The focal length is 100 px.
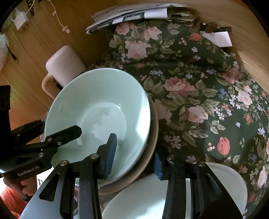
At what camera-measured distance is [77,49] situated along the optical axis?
8.96 inches

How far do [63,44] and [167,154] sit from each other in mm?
330

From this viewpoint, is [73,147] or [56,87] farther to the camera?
[56,87]

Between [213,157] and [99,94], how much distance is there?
0.197m

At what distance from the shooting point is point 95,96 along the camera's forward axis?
159mm

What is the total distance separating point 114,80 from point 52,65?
16.3cm

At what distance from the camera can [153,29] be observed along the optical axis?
0.483ft

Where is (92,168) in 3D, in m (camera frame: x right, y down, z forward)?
(-0.027, 0.040, 0.061)

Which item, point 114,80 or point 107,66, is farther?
point 107,66

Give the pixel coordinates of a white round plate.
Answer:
(148, 198)

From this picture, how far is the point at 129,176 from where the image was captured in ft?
0.260

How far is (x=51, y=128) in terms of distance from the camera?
11.9 centimetres

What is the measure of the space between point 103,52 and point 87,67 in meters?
0.099

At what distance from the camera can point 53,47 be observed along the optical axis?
178 mm

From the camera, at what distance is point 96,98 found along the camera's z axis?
0.161 m

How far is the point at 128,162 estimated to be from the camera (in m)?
0.082

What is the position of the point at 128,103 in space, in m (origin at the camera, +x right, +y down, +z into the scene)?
(-0.004, -0.011, 0.136)

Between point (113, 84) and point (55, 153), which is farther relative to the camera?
point (113, 84)
